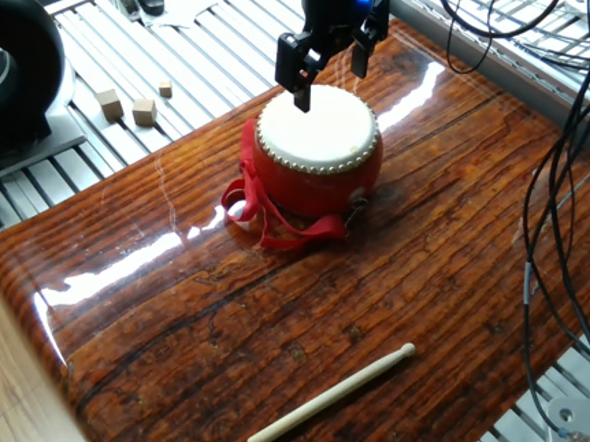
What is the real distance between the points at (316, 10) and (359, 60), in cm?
13.2
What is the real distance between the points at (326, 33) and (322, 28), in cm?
1.1
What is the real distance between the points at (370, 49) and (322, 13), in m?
0.12
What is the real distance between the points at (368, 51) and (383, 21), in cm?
3.9
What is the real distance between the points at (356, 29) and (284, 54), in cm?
8.4
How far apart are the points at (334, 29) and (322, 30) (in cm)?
1.8
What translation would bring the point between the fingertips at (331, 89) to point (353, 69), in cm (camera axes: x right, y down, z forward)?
2.7, -2.8, 1.9
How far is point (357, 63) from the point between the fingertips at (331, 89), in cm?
4.5
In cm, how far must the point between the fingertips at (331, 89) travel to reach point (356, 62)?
4.5
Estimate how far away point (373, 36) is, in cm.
72.3
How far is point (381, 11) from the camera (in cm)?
69.2
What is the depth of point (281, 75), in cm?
67.3
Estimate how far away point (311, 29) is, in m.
0.65
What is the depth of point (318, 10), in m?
0.62
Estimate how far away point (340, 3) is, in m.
0.61
